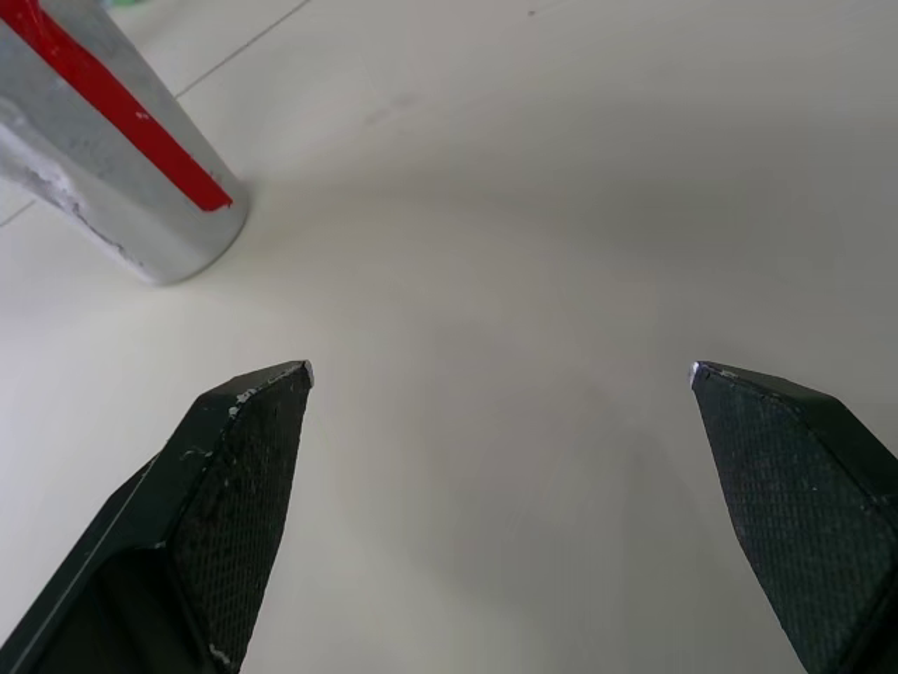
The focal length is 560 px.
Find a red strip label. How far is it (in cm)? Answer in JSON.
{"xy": [170, 164], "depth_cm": 17.3}
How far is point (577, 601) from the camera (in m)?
0.10
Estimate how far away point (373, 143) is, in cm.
19.8
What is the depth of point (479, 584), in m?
0.10
